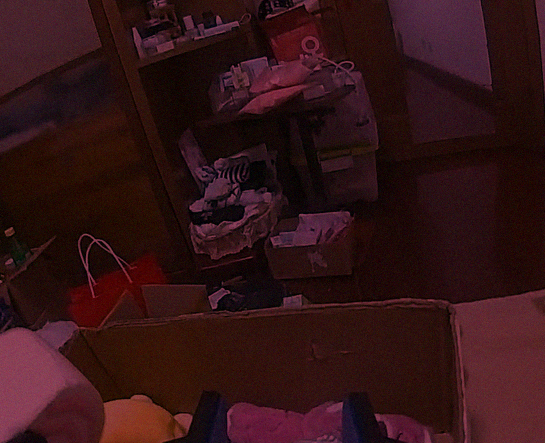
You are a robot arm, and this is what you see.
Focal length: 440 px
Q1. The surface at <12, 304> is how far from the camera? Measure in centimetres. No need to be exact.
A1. 105 cm

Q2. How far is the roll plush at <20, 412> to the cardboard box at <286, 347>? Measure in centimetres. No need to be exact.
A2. 14 cm

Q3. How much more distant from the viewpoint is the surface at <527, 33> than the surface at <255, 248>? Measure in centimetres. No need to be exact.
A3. 30 cm

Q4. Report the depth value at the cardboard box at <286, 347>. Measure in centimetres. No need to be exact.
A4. 24 cm

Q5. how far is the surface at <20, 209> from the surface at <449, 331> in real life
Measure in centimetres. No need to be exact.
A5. 162 cm

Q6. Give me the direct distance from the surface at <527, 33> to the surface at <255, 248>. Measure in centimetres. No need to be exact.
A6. 147 cm

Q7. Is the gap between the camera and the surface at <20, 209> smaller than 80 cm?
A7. nope

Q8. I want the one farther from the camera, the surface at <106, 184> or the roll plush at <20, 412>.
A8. the surface at <106, 184>

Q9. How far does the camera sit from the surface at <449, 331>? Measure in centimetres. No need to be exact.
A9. 19 cm

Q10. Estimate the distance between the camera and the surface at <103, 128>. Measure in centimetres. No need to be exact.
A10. 132 cm

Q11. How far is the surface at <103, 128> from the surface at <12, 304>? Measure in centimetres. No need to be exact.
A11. 60 cm

